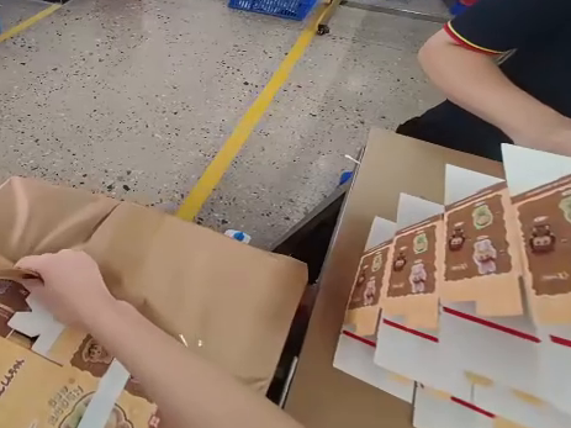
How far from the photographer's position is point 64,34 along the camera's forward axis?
1.532 meters

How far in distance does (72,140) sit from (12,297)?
114.6 centimetres

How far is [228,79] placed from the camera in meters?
1.734

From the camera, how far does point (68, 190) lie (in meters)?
0.419

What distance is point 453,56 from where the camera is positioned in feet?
2.493

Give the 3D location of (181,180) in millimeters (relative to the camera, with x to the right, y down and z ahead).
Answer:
(-345, -140, 1358)

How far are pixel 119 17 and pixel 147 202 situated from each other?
4.898 ft

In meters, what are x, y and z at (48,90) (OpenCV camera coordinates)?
(-0.952, -0.663, 1.339)

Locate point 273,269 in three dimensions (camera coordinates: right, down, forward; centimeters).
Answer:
(-1.7, 7.7, 47.7)

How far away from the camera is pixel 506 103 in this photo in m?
0.724

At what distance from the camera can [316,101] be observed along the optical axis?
186.9 cm

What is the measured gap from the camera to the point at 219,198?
139.0 cm

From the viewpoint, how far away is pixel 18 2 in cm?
142.5

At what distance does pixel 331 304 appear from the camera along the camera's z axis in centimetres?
52.1
